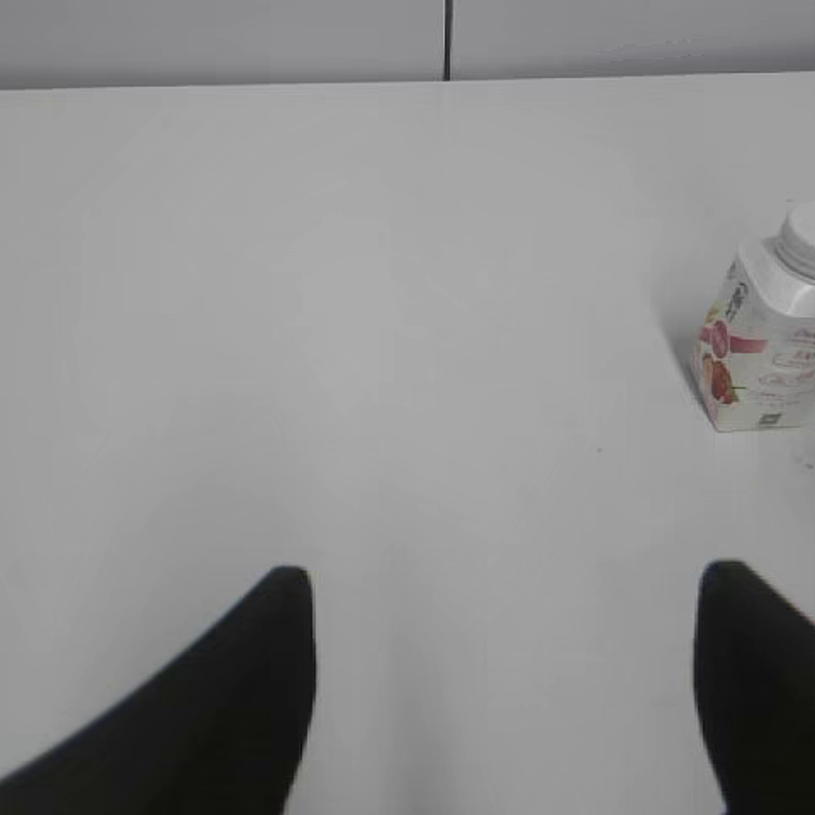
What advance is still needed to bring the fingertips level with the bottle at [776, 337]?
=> 25.8 centimeters from the fingertips.
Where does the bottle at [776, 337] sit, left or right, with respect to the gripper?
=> The answer is right.
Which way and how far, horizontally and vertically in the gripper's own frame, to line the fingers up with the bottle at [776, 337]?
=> Shift 12.4 centimeters right and 3.9 centimeters down.
